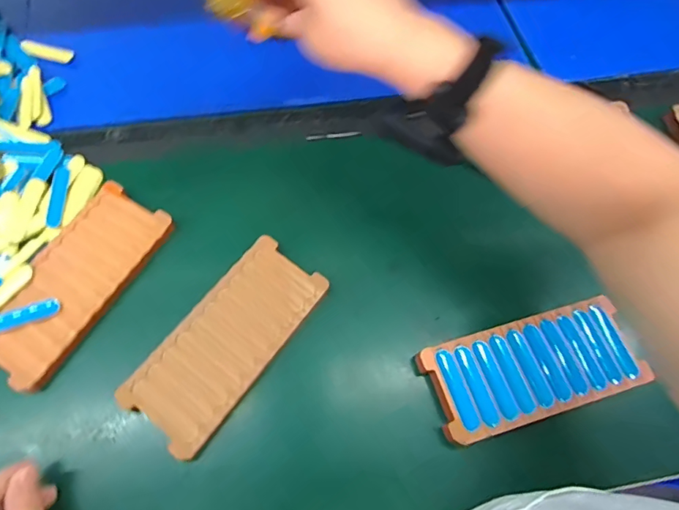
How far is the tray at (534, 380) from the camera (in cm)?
35.9
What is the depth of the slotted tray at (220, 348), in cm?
35.6
